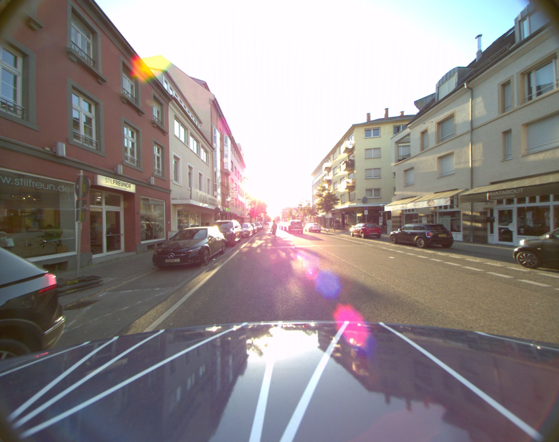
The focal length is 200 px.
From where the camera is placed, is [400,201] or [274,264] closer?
[274,264]

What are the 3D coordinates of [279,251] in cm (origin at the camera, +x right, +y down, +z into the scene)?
(-8, 157, 1099)

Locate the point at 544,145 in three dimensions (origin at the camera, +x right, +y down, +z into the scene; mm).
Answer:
(12909, -3794, 9623)

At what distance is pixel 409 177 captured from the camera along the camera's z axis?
1897 centimetres

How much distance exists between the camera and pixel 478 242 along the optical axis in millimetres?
12471

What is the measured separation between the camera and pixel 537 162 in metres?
9.66

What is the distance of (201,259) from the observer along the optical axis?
7.08 m

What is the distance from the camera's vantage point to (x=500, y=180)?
11.3 m

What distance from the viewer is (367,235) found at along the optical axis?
17641mm

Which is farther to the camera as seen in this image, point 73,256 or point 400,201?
point 400,201

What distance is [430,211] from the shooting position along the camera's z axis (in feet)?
53.3

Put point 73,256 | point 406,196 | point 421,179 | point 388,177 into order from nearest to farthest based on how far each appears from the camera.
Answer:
1. point 73,256
2. point 421,179
3. point 406,196
4. point 388,177

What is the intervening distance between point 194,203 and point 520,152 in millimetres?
19320

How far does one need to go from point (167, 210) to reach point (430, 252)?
15.8 meters

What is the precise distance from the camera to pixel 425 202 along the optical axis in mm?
15112

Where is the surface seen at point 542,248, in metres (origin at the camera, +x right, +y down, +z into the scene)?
(8.13, 0.78, 6.08)

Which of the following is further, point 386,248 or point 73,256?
point 386,248

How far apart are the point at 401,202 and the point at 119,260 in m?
22.7

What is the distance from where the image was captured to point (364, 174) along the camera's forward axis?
30007 millimetres

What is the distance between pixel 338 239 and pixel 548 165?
12008 mm

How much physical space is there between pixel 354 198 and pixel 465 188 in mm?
18278

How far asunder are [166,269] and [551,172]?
17153mm

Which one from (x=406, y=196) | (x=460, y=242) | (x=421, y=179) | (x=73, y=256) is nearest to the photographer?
(x=73, y=256)
